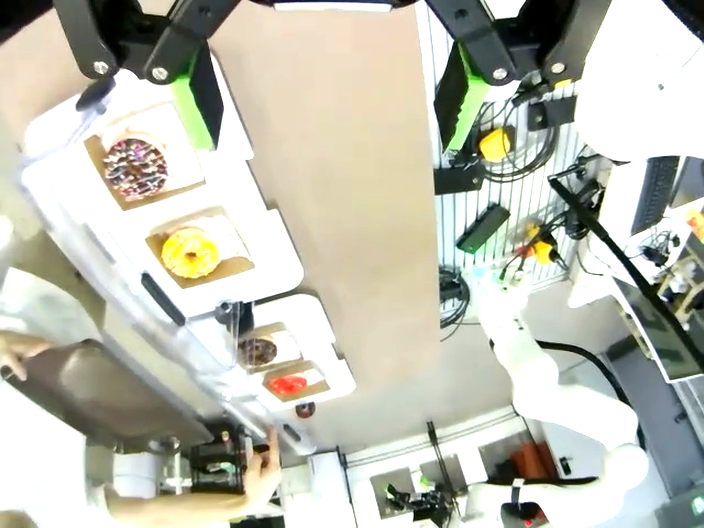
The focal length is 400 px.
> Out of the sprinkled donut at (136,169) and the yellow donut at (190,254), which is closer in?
The sprinkled donut.
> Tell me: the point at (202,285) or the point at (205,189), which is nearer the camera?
The point at (205,189).
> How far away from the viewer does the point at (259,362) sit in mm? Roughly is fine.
About 864 millimeters.
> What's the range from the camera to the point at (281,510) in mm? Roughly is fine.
About 3014 millimeters.
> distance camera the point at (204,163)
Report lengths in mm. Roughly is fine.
About 531 millimeters.
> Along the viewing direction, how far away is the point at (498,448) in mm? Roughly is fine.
About 3760 millimeters.
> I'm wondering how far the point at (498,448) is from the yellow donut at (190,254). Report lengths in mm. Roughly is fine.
About 4204 millimeters.
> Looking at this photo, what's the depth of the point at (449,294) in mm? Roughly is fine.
About 1073 millimeters.
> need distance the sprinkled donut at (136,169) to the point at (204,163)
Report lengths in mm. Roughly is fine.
About 98 millimeters.
